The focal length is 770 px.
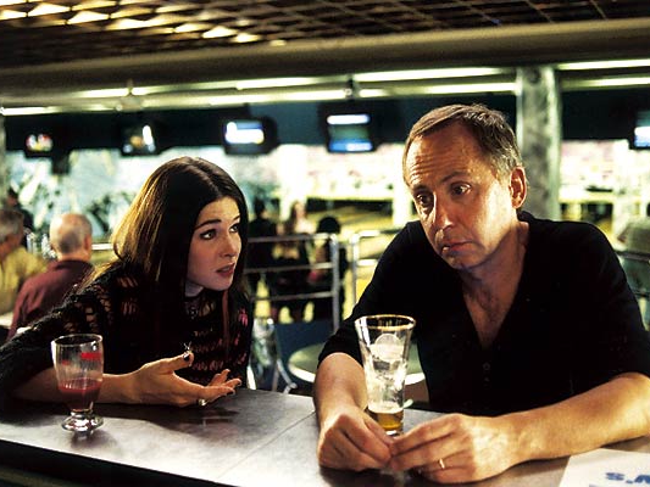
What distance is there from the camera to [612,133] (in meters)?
8.35

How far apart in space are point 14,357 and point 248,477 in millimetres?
760

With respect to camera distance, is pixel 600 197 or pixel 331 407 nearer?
pixel 331 407

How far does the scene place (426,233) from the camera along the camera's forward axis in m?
1.91

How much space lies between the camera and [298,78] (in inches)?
260

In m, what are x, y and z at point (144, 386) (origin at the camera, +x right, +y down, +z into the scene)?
(-0.39, 0.31, 1.66)

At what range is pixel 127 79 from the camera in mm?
7190

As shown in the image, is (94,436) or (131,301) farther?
(131,301)

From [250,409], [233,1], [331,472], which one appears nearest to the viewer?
[331,472]

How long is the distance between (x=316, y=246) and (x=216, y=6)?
389 cm

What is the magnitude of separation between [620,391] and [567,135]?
7.46 meters

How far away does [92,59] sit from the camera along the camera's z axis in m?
7.29

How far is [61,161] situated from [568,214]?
8296 millimetres

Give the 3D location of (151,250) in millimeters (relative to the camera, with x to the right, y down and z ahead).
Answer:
(-475, 18, 2115)

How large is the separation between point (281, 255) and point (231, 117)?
1.90 meters

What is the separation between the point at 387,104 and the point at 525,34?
12.5ft

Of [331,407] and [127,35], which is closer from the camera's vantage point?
[331,407]

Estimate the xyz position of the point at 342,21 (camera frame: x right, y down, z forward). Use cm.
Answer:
(12, -158, 548)

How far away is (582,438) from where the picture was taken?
1.37m

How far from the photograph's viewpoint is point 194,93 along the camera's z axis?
27.8 ft

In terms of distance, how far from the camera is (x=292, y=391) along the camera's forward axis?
636cm

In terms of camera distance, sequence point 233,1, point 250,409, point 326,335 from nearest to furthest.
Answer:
1. point 250,409
2. point 233,1
3. point 326,335

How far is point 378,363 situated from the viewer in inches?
54.5
